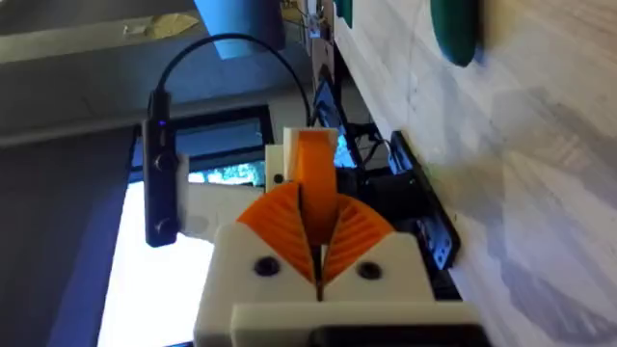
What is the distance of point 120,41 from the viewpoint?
8.877 feet

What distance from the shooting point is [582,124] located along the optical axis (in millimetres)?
204

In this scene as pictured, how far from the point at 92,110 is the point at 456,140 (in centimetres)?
366.4

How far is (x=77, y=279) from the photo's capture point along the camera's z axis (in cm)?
262.5

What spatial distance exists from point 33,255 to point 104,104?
4.535 feet

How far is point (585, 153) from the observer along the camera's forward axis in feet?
0.672

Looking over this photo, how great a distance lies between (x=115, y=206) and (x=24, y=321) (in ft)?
3.185

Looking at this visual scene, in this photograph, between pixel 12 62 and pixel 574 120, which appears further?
pixel 12 62

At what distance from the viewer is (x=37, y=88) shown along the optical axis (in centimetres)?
292.6

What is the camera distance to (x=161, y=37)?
106.81 inches

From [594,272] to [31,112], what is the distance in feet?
13.241

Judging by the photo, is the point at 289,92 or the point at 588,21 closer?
the point at 588,21

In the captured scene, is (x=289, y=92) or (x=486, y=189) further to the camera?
(x=289, y=92)

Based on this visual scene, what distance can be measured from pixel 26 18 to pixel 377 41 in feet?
10.817

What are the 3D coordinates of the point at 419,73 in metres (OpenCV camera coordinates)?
(0.124, -0.110, 0.408)

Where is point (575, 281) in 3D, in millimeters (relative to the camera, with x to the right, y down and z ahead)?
(173, 75, 231)

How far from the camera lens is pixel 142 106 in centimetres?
330.8

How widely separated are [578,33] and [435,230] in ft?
0.913

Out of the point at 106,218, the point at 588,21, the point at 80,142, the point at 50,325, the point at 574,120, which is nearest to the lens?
the point at 588,21

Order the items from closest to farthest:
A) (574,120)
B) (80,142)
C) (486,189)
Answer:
(574,120) < (486,189) < (80,142)

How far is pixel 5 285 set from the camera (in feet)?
8.484

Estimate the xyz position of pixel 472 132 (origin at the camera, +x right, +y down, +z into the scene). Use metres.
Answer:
(0.146, -0.033, 0.320)

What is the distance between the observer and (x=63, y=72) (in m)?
2.834
